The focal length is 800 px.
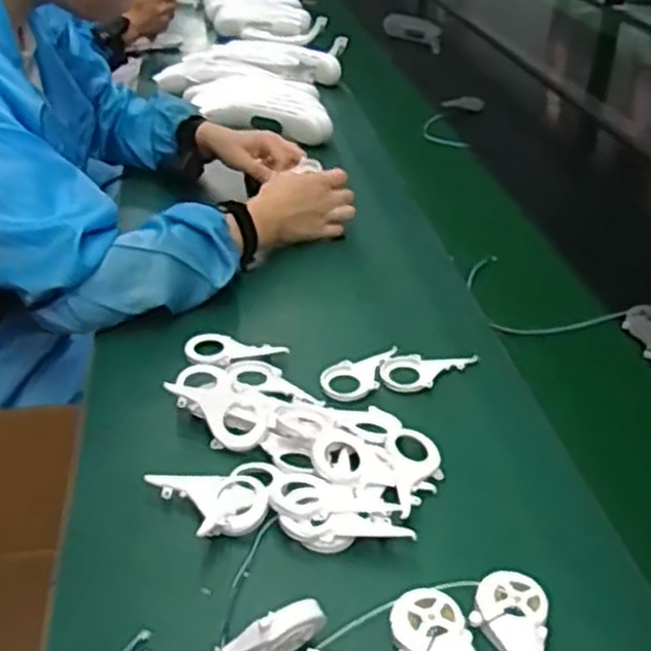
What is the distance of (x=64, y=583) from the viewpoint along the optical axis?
0.520 m

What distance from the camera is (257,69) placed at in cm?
142.5

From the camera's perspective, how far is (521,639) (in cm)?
48.4

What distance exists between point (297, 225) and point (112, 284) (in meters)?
0.247

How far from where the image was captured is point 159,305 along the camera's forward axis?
0.770 m

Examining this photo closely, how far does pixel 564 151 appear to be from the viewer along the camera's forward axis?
1799 mm

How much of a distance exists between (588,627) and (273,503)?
0.723 feet

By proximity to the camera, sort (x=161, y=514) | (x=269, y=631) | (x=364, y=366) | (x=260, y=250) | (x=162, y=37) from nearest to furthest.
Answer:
(x=269, y=631) → (x=161, y=514) → (x=364, y=366) → (x=260, y=250) → (x=162, y=37)

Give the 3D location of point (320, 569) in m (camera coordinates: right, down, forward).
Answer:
(-0.003, 0.166, 0.543)

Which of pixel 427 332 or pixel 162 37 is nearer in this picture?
pixel 427 332

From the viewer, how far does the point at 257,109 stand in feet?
4.046

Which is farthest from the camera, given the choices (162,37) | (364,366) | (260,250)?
(162,37)

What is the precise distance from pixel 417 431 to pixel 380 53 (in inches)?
45.38

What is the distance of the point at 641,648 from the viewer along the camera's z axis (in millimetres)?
485

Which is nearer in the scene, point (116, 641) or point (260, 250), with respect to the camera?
point (116, 641)

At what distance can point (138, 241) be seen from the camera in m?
0.779

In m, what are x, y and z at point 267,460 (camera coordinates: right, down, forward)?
(-0.045, 0.105, 0.620)

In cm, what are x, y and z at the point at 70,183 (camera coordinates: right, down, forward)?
(-24.3, -13.5, 76.0)

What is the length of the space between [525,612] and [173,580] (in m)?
0.225

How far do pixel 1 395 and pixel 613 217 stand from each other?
4.498 feet

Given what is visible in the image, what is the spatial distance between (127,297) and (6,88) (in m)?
0.223

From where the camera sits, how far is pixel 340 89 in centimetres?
149.6
